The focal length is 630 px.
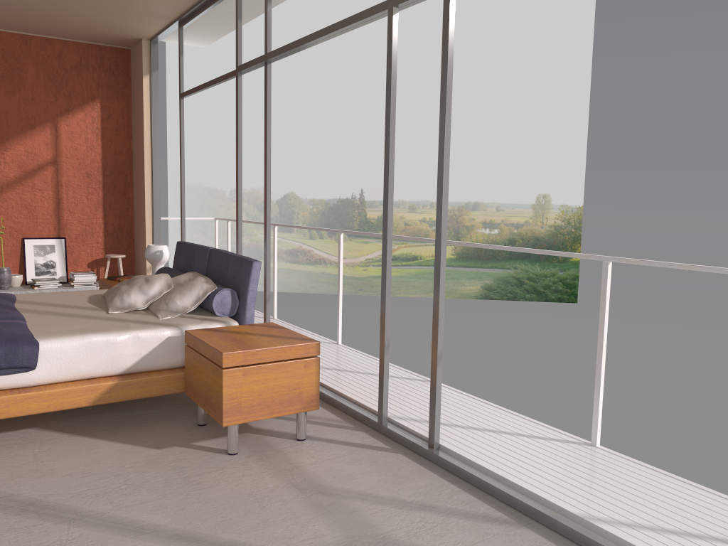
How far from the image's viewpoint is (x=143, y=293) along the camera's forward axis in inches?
169

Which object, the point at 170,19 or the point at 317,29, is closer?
the point at 170,19

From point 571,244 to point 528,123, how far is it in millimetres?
4738

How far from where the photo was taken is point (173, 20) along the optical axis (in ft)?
21.5

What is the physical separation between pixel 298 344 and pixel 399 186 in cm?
2095

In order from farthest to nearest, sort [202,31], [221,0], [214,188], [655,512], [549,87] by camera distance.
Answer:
[214,188], [549,87], [202,31], [221,0], [655,512]

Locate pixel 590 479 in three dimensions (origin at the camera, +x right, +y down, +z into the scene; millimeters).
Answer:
(1053, 960, 2932)

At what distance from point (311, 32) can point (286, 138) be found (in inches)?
159

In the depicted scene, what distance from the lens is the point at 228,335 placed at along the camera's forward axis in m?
3.57

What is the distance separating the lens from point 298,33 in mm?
23760

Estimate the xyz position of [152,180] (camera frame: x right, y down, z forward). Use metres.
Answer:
(-2.54, -1.10, 7.56)

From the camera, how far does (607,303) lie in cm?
324

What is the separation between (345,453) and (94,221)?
5.73 m

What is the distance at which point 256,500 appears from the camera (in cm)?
281

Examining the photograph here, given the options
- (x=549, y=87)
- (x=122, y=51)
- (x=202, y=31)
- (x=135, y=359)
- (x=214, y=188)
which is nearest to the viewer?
(x=135, y=359)

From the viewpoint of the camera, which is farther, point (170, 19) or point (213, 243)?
point (213, 243)

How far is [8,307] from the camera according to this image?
4.22 meters

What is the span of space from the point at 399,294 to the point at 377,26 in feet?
33.0

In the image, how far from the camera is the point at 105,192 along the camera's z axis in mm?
7831

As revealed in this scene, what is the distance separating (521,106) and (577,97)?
201 centimetres

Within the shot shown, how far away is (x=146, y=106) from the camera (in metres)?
7.44

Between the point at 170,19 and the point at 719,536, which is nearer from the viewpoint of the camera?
the point at 719,536

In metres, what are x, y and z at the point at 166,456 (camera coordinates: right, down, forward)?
(-1.03, 0.95, 3.27)
